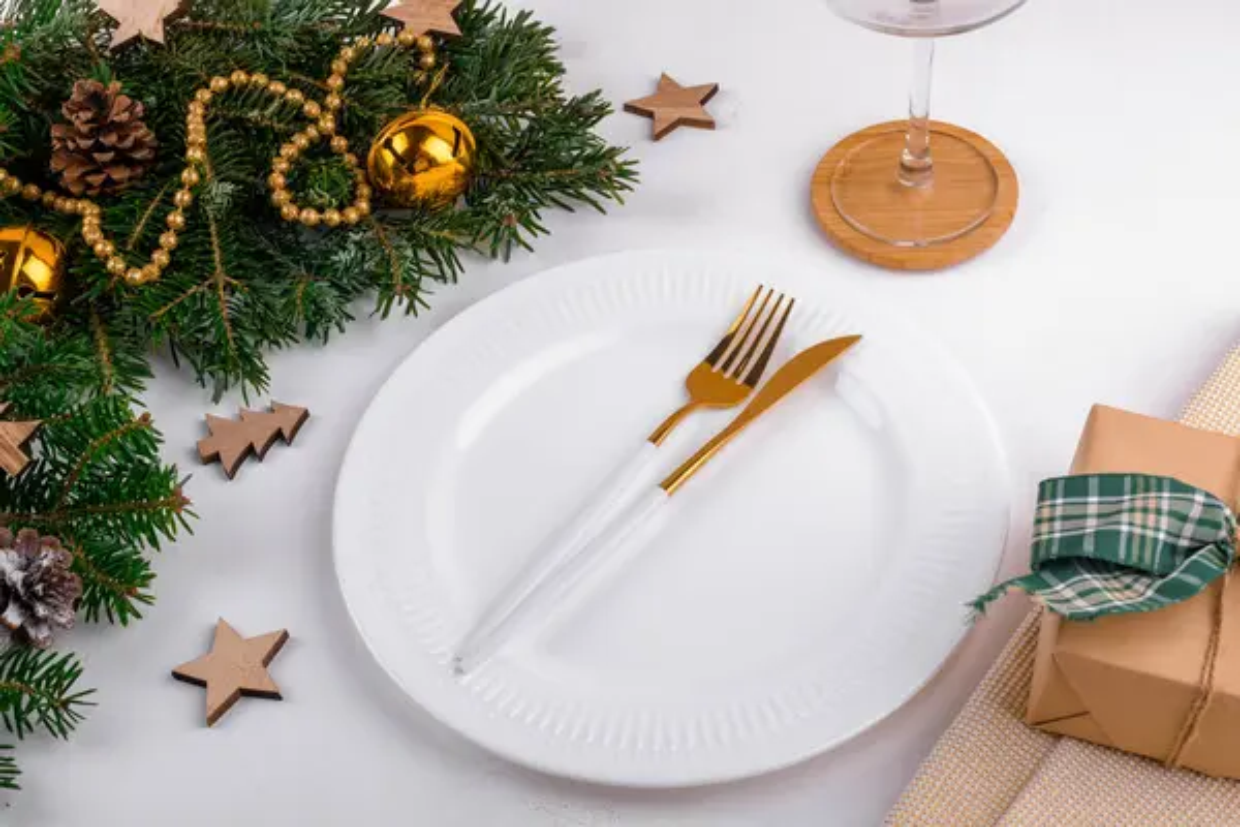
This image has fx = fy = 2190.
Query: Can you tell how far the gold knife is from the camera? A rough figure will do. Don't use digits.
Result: Eighty-nine centimetres
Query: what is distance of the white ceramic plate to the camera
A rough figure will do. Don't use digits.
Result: Eighty-nine centimetres
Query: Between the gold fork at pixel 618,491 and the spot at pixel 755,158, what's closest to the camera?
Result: The gold fork at pixel 618,491
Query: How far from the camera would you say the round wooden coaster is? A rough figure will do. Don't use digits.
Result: Ninety-nine centimetres
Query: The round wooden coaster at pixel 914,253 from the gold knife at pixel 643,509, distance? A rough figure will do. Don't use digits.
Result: Nineteen centimetres
